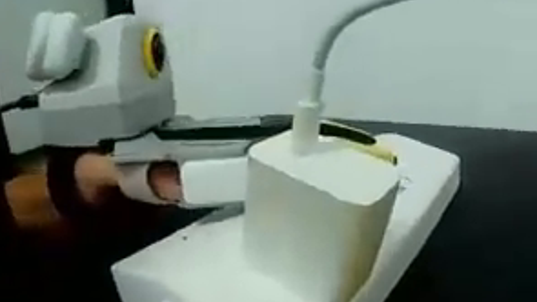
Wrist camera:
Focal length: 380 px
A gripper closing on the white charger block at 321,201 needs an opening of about 0.048 m.
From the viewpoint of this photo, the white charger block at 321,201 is 0.110 m away.
